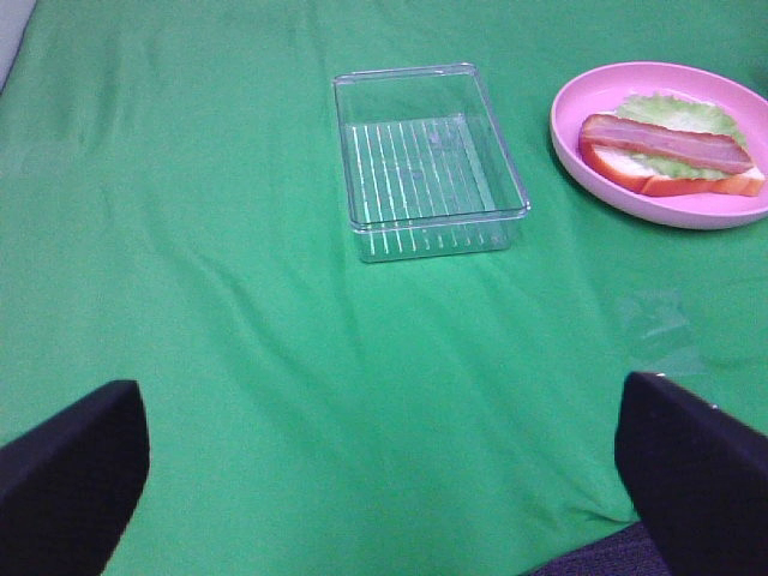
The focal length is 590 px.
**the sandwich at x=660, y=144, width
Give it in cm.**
13.8

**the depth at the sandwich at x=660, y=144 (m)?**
0.502

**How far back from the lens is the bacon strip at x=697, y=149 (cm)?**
50.0

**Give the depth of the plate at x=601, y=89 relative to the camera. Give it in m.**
0.578

